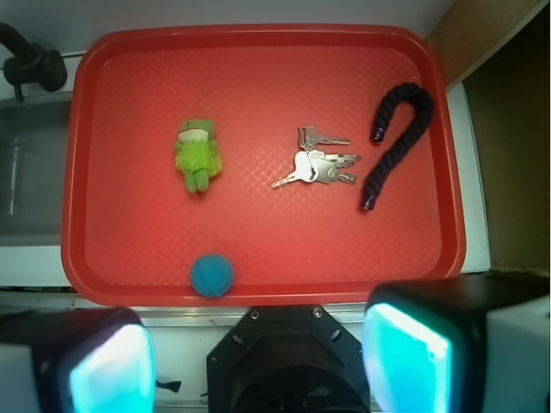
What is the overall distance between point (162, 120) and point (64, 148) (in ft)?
0.382

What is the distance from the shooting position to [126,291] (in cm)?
28.0

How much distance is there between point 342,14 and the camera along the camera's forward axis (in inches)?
11.82

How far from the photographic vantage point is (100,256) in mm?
290

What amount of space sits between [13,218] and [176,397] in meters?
0.265

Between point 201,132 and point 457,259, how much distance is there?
0.293m

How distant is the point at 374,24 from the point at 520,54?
0.510 feet

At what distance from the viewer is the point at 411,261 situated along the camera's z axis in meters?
0.294

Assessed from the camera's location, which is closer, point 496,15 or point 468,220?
point 496,15

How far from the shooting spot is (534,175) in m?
0.251

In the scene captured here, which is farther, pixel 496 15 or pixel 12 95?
pixel 12 95

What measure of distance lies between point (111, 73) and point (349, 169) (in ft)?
0.941

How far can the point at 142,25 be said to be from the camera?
0.301 meters

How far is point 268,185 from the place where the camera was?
0.300m

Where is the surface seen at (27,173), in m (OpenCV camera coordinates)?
(-0.265, -0.042, 0.302)

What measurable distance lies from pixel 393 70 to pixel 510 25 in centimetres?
12.2

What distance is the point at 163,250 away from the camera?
291mm

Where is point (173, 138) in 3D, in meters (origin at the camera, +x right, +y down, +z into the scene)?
(-0.095, -0.077, 0.303)

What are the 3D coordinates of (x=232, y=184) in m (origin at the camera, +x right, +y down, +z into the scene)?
(-0.031, -0.027, 0.299)

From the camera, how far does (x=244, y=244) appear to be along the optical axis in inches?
11.54

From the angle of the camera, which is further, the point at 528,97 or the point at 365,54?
the point at 365,54
